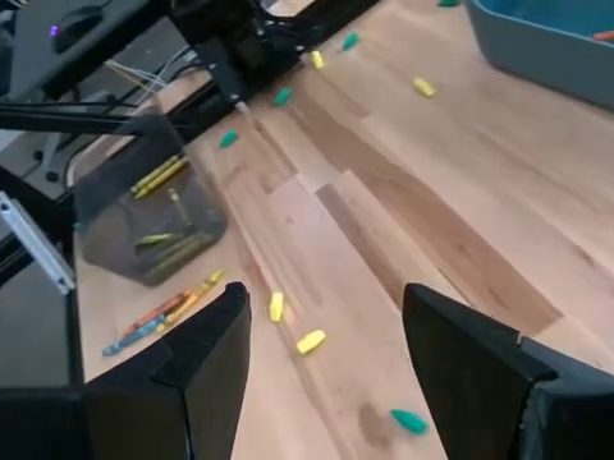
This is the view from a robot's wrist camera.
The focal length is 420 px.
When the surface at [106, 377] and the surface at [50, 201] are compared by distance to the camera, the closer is the surface at [106, 377].
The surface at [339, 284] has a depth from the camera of 37.0 centimetres.
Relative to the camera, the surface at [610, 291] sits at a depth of 28.2 centimetres.
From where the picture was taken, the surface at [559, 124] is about 36.0 centimetres away.
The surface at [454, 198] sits 36.5 centimetres from the camera.
